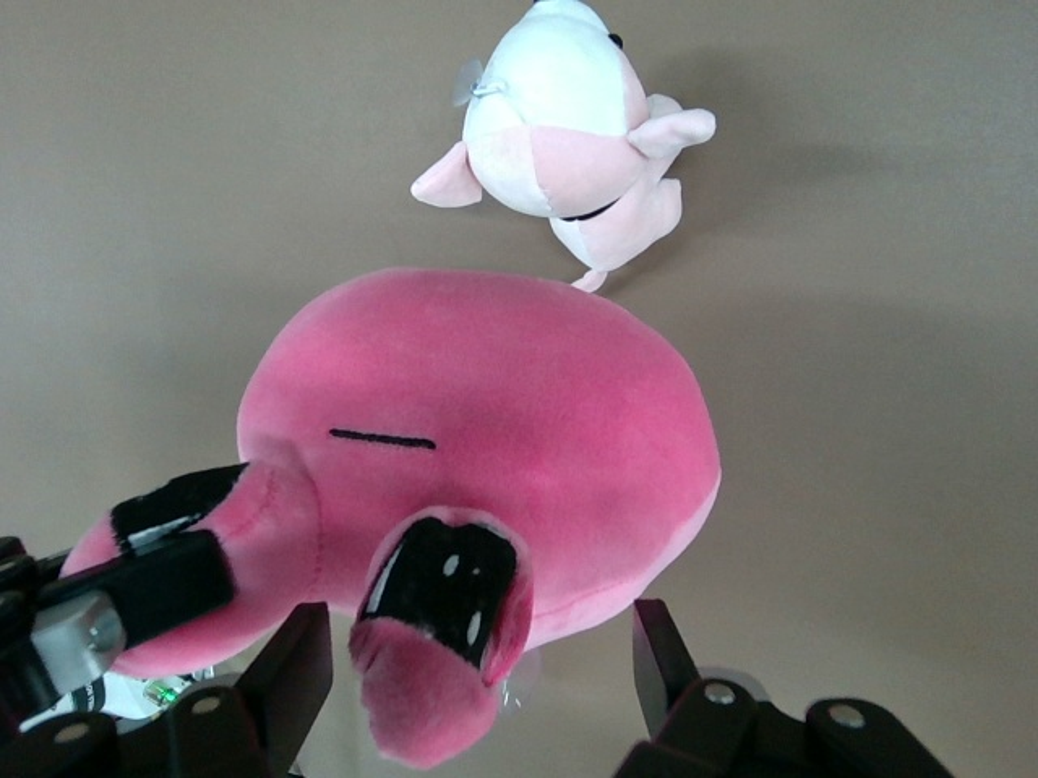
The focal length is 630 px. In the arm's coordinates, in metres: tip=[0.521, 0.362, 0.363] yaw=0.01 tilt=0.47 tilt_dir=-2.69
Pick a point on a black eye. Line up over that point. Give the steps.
Black eye: at (482, 623)
Where the gripper would land: (481, 619)
Offset right in the picture ~ 0.000 m
Offset up in the picture ~ -0.001 m
Picture right, in the arm's axes = (cos(yaw), sin(yaw)) = (cos(0.01), sin(0.01)) = (1.000, 0.010)
Picture up, in the arm's axes = (-sin(yaw), cos(yaw)) = (-0.010, 1.000)
Move = offset right * picture right + offset up * picture up = 0.000 * (1.000, 0.010) + (-0.001) * (-0.010, 1.000) = (0.000, -0.001) m
New position = tip + move = (0.521, 0.362) + (0.000, -0.001) = (0.521, 0.361) m
Length of the move = sqrt(0.000**2 + (-0.001)**2) = 0.001 m
Lined up before moving (within 0.02 m)? 0.001 < 0.02, so yes
